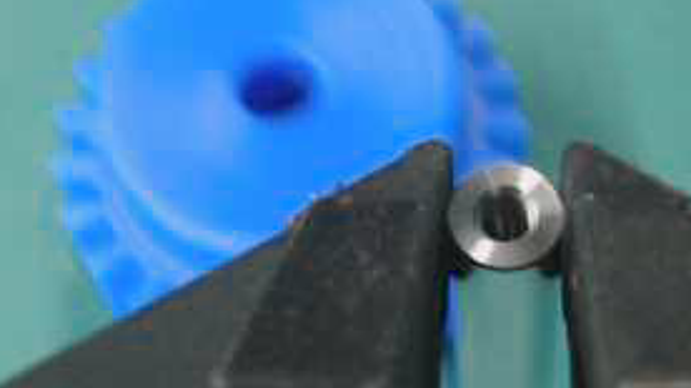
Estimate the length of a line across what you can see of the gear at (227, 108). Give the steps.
True size ≈ 7.5 cm
Opposite edges: (55, 175), (466, 15)
Size in the image = sqrt((466 - 55)^2 + (175 - 15)^2) = 441 px
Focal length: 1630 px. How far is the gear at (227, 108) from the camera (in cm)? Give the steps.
Depth = focal length * true size / size in the image = 1630 * 7.5 / 441 = 27.7 cm
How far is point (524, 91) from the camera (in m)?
0.313
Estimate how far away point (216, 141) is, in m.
0.258
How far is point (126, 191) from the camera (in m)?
0.257
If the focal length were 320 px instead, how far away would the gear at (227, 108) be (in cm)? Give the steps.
Depth = focal length * true size / size in the image = 320 * 7.5 / 441 = 5.4 cm
